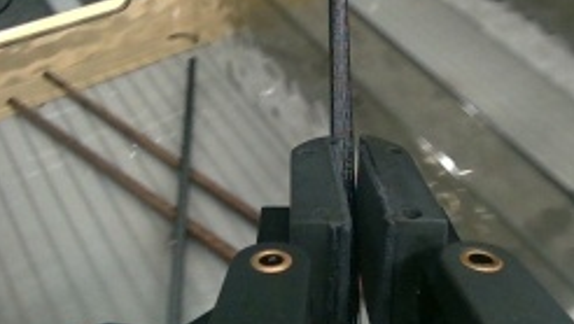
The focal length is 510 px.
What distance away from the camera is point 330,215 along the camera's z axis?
82 mm

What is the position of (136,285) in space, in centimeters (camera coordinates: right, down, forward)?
(-6.3, 5.2, 21.5)

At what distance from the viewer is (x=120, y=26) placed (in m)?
0.28

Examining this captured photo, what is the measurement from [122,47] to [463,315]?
270 millimetres

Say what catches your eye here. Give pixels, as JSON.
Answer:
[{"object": "dark chopstick", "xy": [339, 43]}]

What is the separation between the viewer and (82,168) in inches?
9.72

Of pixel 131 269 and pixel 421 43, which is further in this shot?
pixel 421 43

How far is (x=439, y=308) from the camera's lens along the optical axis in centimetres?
7.2

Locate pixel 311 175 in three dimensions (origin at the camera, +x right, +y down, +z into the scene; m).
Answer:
(0.005, 0.003, 0.094)

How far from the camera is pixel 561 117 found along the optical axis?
30.2 cm

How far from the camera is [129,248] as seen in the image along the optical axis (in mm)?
224

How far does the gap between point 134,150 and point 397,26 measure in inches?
7.66

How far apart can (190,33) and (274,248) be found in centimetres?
25.3

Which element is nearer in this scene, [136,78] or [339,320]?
[339,320]

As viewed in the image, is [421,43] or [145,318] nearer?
[145,318]

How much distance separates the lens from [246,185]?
24.9cm

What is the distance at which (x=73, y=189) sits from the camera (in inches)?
9.42

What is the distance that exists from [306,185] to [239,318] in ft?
0.11
